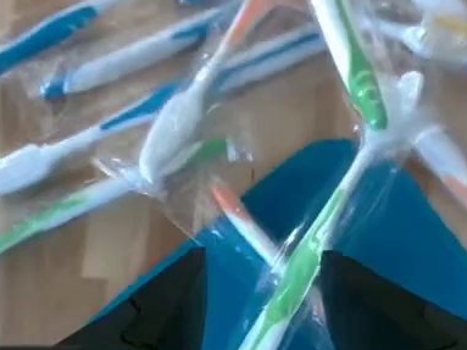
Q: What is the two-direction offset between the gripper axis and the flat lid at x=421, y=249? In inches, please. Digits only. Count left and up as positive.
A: -2.9, -0.8
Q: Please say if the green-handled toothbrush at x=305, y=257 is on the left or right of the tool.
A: right
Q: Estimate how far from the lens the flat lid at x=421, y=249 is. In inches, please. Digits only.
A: 6.7
